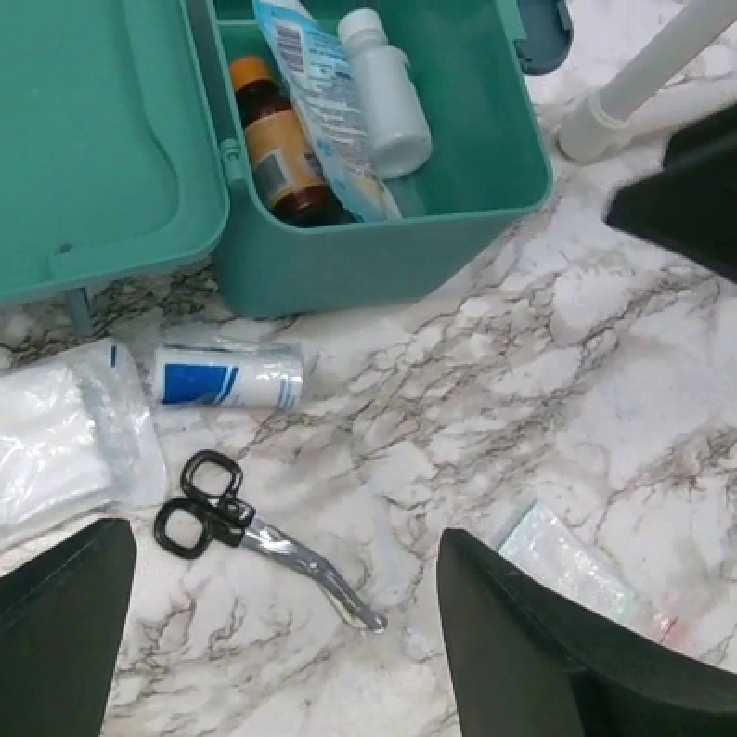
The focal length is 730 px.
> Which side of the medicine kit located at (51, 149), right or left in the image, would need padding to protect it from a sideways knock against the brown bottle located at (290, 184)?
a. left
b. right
b
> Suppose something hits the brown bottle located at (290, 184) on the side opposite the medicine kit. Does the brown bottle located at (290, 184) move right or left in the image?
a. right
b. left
b
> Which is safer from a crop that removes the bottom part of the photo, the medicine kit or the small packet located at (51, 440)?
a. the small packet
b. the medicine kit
b
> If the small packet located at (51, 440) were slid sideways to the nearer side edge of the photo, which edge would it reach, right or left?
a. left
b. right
a
